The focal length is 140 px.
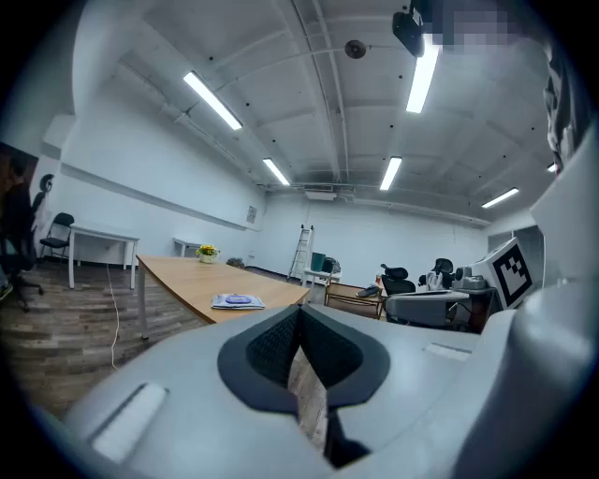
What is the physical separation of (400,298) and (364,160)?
12.991ft

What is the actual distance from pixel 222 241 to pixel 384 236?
4808mm

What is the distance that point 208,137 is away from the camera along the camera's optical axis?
2.48m

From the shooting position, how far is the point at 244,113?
2.03m

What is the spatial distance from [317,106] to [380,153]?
192.6cm

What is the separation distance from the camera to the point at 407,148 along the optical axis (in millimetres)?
2373

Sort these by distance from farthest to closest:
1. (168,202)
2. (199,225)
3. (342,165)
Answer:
(342,165), (199,225), (168,202)

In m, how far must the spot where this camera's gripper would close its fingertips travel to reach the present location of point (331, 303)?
1.84

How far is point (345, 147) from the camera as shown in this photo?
2.62m

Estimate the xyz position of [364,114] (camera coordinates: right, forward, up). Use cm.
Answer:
(119.5, 194.6, 218.6)

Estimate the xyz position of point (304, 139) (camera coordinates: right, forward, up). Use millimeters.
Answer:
(139, 2805, 2139)

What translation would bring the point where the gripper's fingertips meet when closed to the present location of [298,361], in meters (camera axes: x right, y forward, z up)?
(-0.011, 1.011, -1.203)

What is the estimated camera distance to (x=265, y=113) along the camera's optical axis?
84.84 inches

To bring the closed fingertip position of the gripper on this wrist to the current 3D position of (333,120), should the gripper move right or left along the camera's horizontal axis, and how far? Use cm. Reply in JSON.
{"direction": "right", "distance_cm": 66.2}

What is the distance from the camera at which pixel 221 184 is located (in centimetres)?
336.3

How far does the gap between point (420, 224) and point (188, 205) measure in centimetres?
631.5

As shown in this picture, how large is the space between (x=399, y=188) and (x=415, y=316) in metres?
4.20

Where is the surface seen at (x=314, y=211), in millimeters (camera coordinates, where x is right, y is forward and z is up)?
(530, 4739, 797)

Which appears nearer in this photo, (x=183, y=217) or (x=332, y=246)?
(x=183, y=217)

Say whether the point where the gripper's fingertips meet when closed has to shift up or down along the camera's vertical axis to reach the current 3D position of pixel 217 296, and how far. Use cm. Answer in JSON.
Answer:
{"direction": "down", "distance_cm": 21.5}

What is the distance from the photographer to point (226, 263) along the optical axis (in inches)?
156.99

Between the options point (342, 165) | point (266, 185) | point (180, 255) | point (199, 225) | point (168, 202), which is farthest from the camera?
point (266, 185)

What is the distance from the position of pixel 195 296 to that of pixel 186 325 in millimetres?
1181

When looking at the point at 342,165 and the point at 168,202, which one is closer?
the point at 168,202

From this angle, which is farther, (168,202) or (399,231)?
(399,231)

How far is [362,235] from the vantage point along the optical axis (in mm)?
4113

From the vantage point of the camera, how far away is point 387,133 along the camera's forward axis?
7.219 ft
